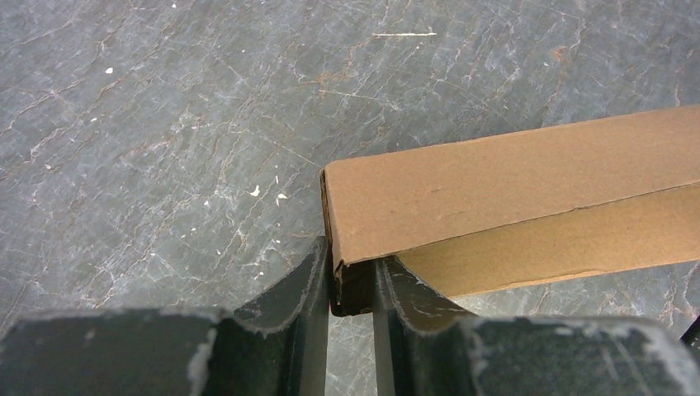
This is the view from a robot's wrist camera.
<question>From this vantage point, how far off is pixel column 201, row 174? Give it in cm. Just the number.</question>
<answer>33.6</answer>
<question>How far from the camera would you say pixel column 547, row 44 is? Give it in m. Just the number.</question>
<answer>0.387</answer>
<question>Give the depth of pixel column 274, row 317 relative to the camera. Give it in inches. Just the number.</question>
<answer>2.9</answer>
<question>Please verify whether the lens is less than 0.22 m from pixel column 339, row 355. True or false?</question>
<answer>False.</answer>
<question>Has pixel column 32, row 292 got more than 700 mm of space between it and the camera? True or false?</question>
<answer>False.</answer>
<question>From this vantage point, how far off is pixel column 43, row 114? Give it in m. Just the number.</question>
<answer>0.346</answer>
